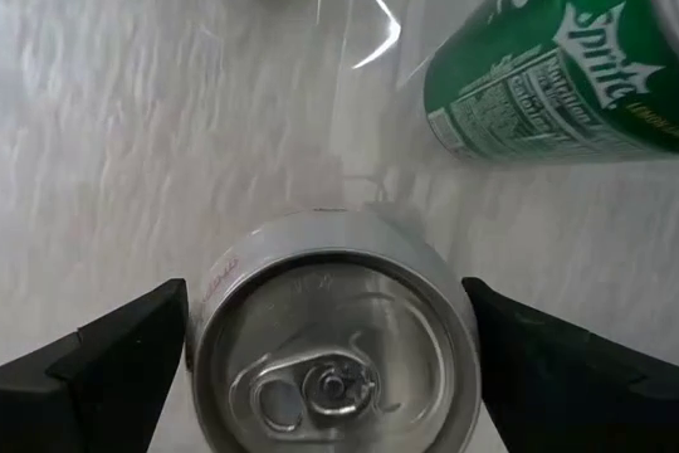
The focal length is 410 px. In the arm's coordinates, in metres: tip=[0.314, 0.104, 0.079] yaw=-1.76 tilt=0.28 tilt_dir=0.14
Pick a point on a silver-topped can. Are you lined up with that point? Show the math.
Silver-topped can: at (331, 340)
Spot straight below the gripper: (324, 300)
Gap right in the image: about 0.002 m
Gap up in the image: about -0.006 m
Image right, in the arm's axes = (cos(yaw), sin(yaw)) = (cos(-1.76), sin(-1.76)) = (-0.188, -0.982)
Image up, in the arm's axes = (-sin(yaw), cos(yaw)) = (0.982, -0.188)
Move = gap right * image right + gap up * image up = 0.002 * (-0.188, -0.982) + (-0.006) * (0.982, -0.188) = (-0.006, -0.001) m
Goal = tip + move = (0.314, 0.104) + (-0.006, -0.001) = (0.308, 0.103) m
Length of the move = sqrt((-0.006)^2 + (-0.001)^2) = 0.006 m
Lined up (within 0.02 m)? 0.006 < 0.02, so yes
